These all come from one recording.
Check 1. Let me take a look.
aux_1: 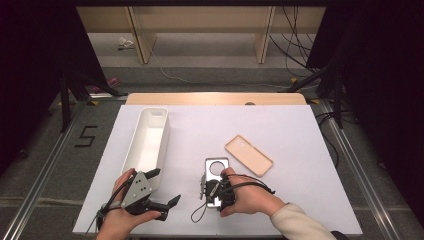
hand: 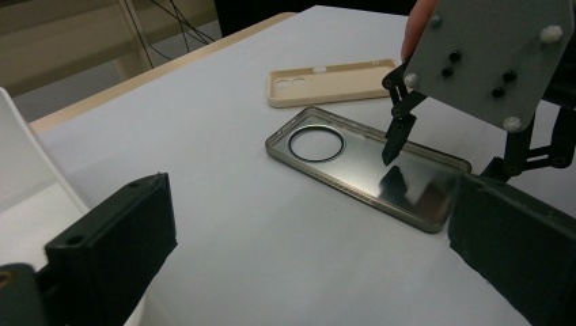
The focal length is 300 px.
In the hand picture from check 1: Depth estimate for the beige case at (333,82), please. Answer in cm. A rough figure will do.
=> 38 cm.
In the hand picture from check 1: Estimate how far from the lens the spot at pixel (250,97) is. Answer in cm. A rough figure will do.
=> 37 cm.
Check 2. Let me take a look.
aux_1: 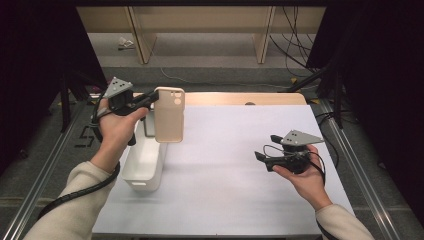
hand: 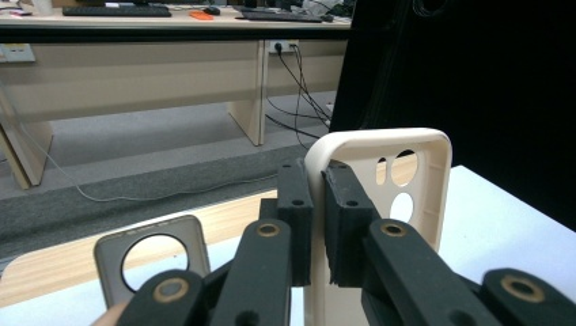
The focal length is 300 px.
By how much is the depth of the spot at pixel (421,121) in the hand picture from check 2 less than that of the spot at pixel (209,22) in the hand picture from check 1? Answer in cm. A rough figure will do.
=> 43 cm.
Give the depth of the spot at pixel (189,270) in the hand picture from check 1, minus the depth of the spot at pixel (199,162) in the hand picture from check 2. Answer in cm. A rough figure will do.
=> -153 cm.
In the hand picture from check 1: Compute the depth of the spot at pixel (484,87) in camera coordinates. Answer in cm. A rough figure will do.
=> 15 cm.
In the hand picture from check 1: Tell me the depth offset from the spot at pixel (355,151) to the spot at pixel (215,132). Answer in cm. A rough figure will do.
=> 5 cm.
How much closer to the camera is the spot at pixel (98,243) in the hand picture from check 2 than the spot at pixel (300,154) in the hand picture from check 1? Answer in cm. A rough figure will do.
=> 6 cm.
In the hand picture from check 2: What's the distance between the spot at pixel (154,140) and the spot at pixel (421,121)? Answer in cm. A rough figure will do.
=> 158 cm.
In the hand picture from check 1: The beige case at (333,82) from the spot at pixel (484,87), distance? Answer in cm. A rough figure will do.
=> 24 cm.
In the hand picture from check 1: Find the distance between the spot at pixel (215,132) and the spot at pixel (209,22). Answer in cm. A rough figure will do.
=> 173 cm.
